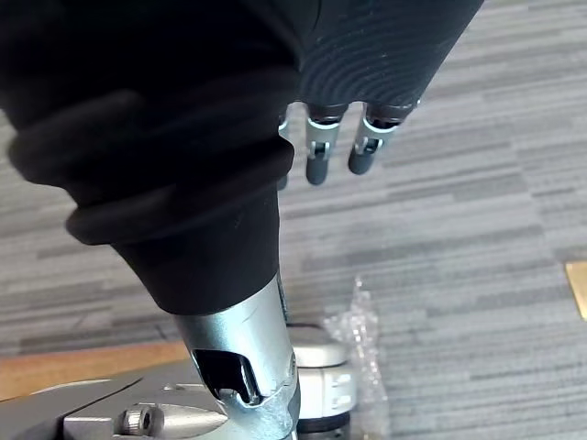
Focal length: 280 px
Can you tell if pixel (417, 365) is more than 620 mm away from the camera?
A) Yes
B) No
B)

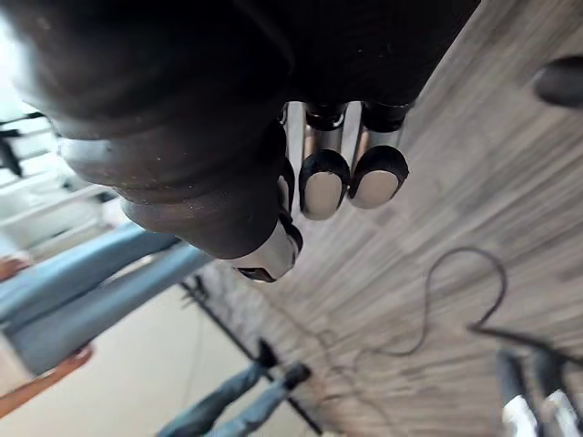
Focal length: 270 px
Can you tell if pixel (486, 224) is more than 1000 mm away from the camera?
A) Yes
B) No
B)

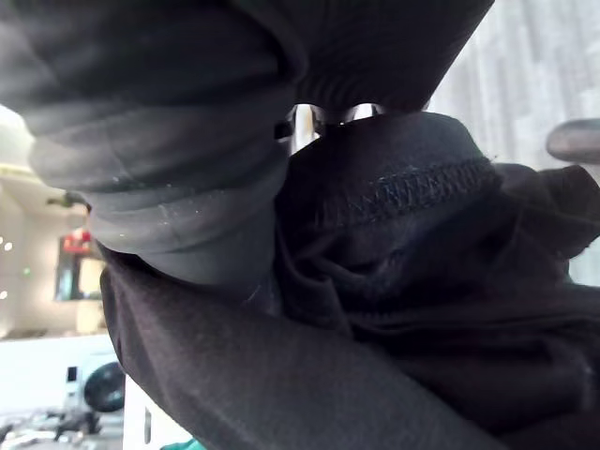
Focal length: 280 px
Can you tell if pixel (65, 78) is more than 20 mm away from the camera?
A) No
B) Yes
B)

